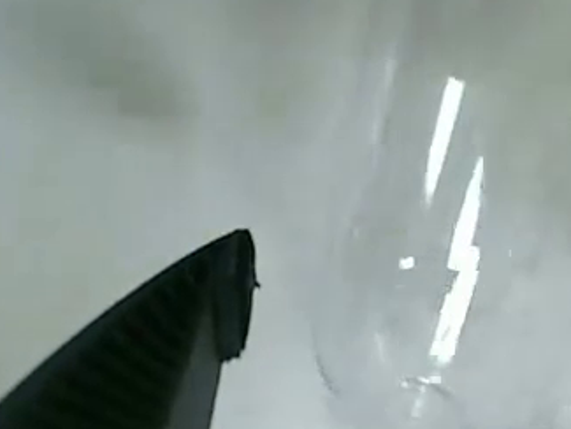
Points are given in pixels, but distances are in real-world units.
Measure how far the spot at pixel 317,336 and the spot at pixel 413,178 are from each other.
=> 0.041 metres
From the camera's viewpoint, is the spot at pixel 543,380 closer in than the spot at pixel 508,41?
=> no
For this image, determine the depth of the spot at pixel 522,189.
=> 0.141 metres
